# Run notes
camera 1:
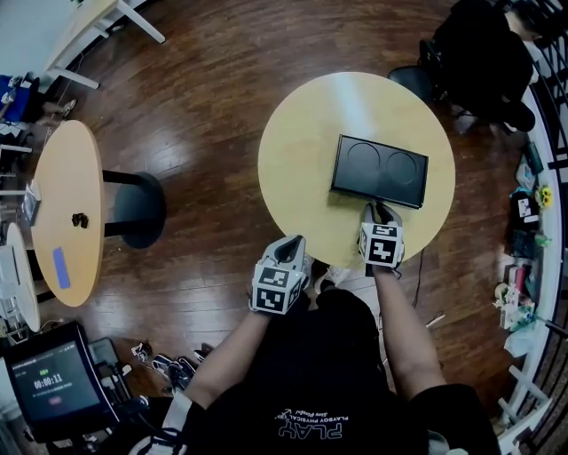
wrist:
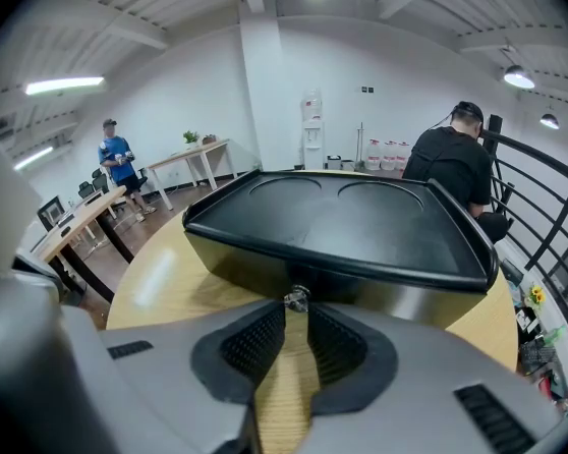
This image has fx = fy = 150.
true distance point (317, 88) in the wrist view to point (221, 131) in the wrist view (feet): 5.5
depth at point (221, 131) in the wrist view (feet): 7.5
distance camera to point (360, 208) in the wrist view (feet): 0.4
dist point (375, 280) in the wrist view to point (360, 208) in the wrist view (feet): 0.2
